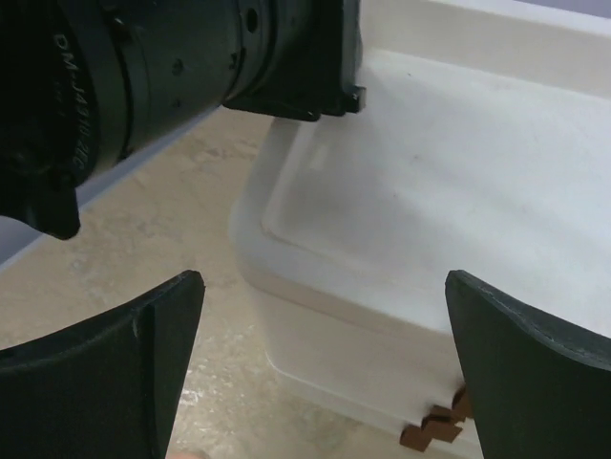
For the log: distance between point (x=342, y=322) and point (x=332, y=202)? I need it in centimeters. 5.8
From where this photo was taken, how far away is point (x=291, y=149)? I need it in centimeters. 19.4
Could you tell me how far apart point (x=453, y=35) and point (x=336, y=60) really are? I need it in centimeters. 12.5
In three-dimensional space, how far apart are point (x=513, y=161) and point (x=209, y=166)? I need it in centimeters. 39.8
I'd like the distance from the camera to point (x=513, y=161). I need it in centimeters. 21.5
